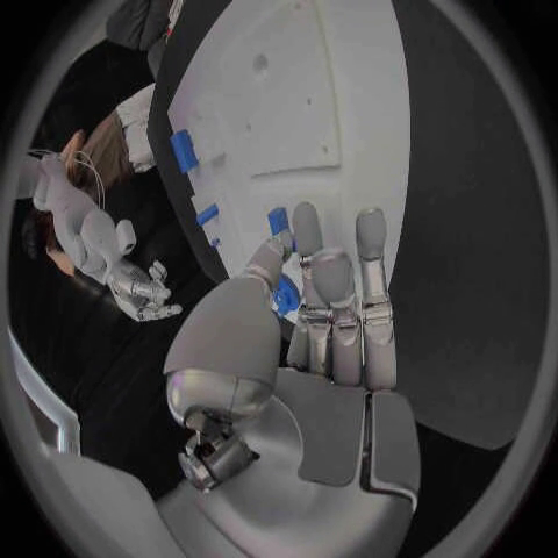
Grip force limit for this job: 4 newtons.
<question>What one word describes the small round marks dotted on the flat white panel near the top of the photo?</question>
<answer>Holes</answer>
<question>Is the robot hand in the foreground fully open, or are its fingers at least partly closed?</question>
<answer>Partly closed</answer>
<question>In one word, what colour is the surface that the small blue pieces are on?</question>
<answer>White</answer>
<question>Checking: how far is the surface at (420, 320) from my camera right now?</question>
<answer>12.4 centimetres.</answer>
<question>What's the camera depth reading for the small blue peg at (279, 222)?</question>
<answer>15.3 centimetres.</answer>
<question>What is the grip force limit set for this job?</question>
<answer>The grip force limit is 4 newtons.</answer>
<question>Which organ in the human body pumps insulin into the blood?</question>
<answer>The pancreas releases insulin into the blood.</answer>
